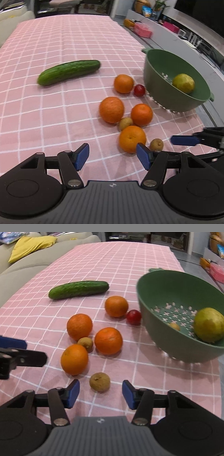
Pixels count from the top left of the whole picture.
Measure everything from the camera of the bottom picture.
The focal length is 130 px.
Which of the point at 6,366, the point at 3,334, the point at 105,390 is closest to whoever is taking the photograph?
the point at 6,366

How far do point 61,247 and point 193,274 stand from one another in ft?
5.001

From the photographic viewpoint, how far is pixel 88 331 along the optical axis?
0.221 metres

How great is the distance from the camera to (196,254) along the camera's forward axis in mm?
1924

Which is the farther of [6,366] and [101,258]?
[101,258]

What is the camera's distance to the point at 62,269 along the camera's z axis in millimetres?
479

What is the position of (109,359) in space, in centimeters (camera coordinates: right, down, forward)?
(-0.4, 2.5, 21.4)

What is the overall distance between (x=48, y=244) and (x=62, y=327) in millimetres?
1162

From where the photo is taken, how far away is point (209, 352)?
13.1 centimetres

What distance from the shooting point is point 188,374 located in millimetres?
190

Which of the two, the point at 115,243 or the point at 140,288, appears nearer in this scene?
the point at 140,288

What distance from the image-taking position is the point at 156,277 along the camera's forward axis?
23.4 centimetres

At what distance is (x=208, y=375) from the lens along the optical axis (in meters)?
0.185

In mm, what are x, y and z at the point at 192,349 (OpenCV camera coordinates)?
(96, 6, 141)

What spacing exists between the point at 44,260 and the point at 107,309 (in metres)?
0.724

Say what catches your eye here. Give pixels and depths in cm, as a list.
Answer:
- tabletop (30, 304): 33.5 cm
- green bowl (157, 288): 25.0 cm

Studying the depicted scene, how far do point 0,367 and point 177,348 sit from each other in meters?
0.188

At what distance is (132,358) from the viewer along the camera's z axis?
21.3cm
